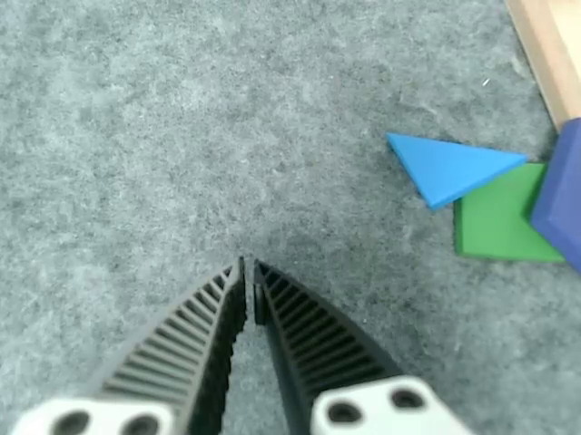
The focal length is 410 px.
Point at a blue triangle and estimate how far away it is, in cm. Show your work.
Location: (448, 168)
Edges: (448, 202), (458, 143)
Size in pixels = √((458 - 448)² + (202 - 143)²) = 60 px
True size ≈ 2.0 cm
Depth = focal length × true size / size in pixels = 410 × 2.0 / 60 = 13.7 cm
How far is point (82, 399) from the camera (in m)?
0.072
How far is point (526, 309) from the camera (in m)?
0.139
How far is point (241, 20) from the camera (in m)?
0.164
